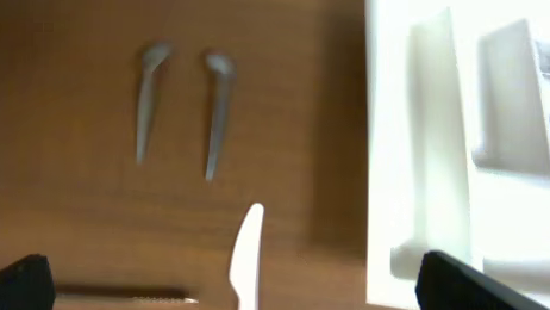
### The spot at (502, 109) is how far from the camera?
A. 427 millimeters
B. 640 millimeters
A

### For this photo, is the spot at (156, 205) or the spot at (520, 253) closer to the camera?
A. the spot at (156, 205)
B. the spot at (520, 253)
A

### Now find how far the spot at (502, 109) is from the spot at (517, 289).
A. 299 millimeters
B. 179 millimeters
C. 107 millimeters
B

